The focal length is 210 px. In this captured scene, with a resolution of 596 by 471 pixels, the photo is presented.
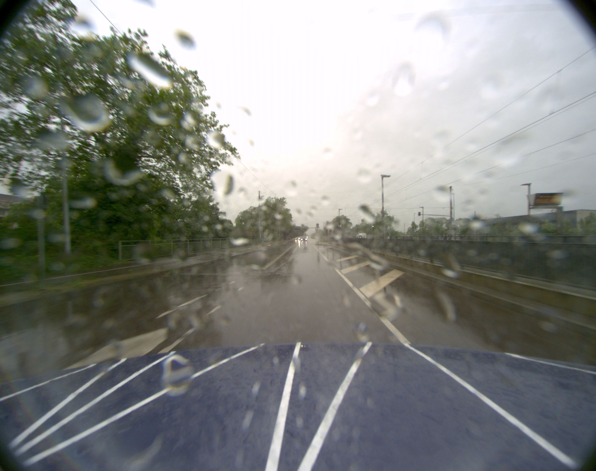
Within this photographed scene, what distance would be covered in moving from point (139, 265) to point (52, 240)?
5042mm

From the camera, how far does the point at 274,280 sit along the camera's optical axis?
8.33 metres

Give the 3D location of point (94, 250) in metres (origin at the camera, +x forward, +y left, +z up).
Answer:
(11.17, 10.94, -0.69)

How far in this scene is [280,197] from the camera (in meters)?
59.8

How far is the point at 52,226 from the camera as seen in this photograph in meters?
11.8

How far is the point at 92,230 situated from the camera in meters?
11.9

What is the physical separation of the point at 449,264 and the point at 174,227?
120 ft

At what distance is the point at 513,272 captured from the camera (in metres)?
4.46

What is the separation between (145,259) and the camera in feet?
51.0

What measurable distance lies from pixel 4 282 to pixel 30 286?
2.41 ft

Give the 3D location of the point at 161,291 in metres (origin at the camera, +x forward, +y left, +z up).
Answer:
(7.10, 4.66, -1.81)

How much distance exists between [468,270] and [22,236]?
1764cm

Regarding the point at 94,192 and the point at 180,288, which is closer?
the point at 180,288

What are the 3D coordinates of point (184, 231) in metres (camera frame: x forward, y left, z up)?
(38.18, 21.02, 1.07)

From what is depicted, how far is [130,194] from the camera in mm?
13178

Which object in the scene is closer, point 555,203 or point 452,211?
point 555,203

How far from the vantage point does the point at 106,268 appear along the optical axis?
36.8ft

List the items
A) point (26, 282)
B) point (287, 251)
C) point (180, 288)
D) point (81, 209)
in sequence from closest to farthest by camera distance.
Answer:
point (180, 288), point (26, 282), point (81, 209), point (287, 251)

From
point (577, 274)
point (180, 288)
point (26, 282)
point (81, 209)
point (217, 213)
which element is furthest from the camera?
point (217, 213)

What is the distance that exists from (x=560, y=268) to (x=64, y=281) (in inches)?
571

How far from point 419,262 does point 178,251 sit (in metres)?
19.2

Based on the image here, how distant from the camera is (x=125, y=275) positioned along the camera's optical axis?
888 centimetres

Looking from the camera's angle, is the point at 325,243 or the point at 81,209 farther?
the point at 325,243
